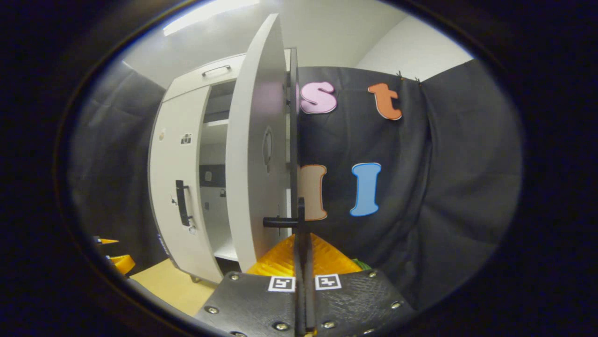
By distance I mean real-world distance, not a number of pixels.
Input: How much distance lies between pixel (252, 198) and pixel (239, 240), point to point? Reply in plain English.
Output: In the real scene, pixel (252, 198) and pixel (239, 240) are separated by 1.7 inches, point to point.
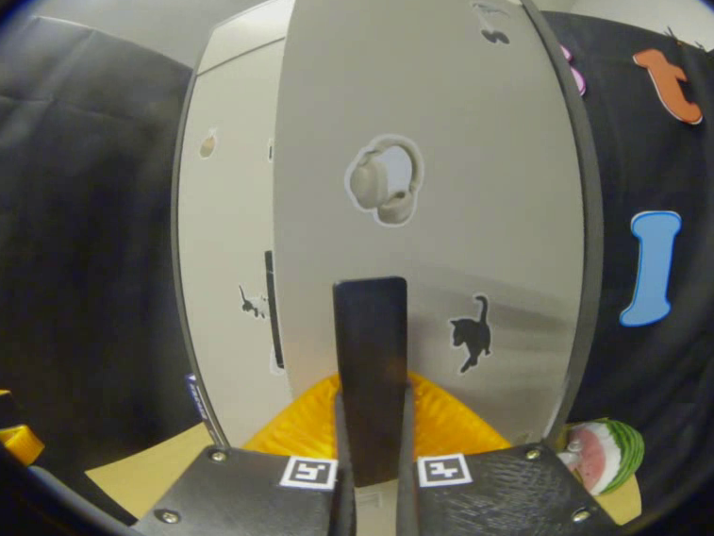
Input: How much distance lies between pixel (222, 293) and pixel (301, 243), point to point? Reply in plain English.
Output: In the real scene, pixel (222, 293) and pixel (301, 243) are separated by 3.2 inches, point to point.
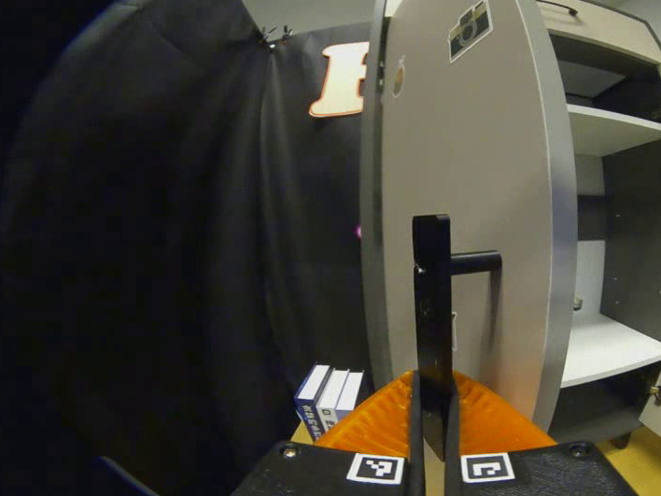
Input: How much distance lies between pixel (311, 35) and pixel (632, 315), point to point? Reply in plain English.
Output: In the real scene, pixel (311, 35) and pixel (632, 315) are separated by 41.1 inches, point to point.
